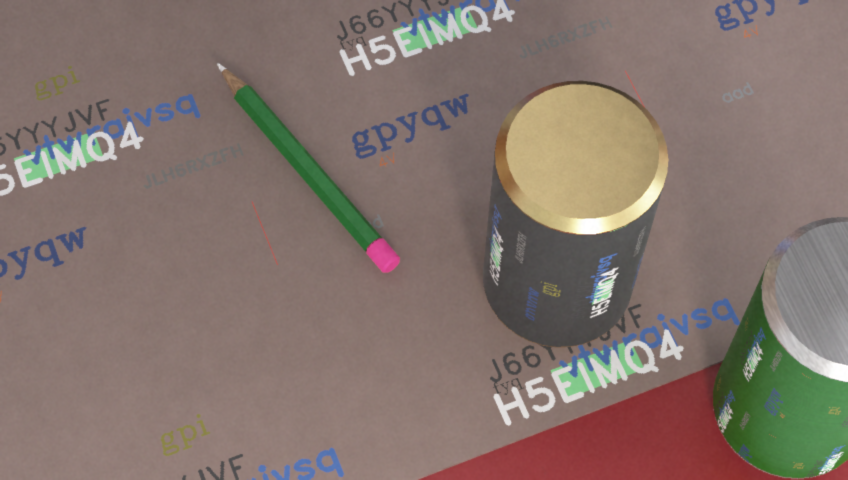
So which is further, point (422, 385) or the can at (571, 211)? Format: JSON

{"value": "point (422, 385)"}

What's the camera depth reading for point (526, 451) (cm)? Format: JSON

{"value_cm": 74}

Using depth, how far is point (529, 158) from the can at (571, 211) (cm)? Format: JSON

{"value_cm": 3}

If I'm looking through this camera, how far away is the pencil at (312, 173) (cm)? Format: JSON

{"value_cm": 78}

